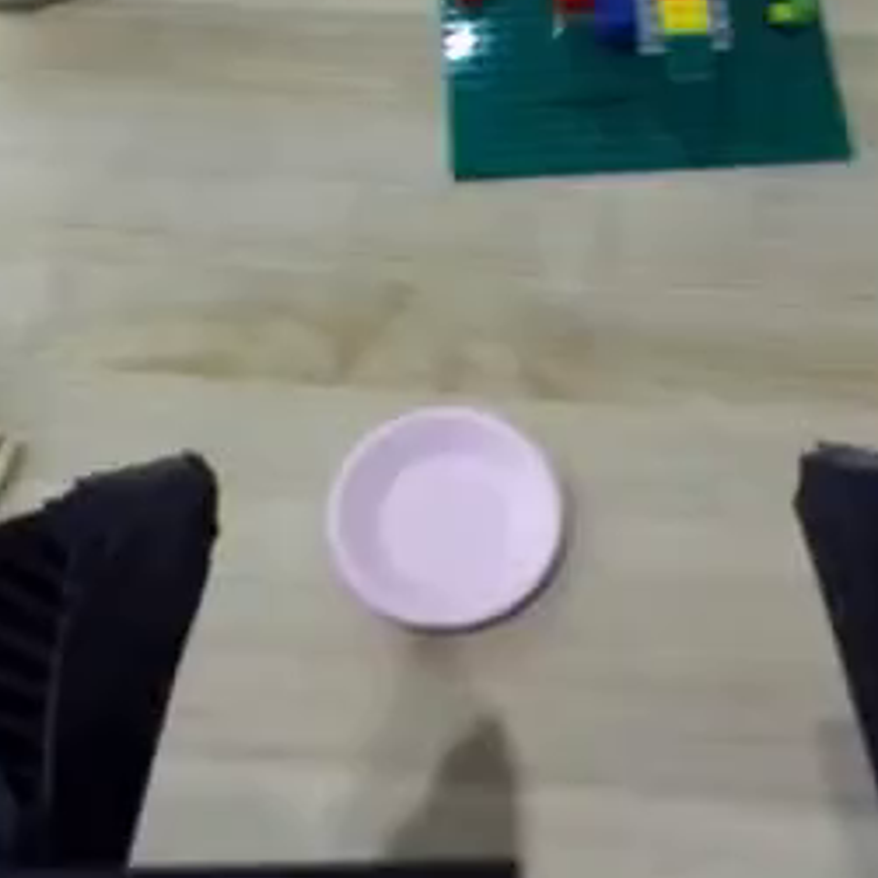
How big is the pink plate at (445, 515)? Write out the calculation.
Physical size ≈ 8.2 cm
Opposite edges: (327, 519), (568, 519)
Apparent size = 568 − 327 = 241 px
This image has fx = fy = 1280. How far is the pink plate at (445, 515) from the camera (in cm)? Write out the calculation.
Depth = focal length × physical size ÷ apparent size = 1280 × 8.2 ÷ 241 = 43.6 cm
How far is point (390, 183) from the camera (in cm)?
50.8
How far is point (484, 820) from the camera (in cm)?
40.0
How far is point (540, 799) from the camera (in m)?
0.403
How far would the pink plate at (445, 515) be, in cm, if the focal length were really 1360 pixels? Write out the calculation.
Depth = focal length × physical size ÷ apparent size = 1360 × 8.2 ÷ 241 = 46.3 cm
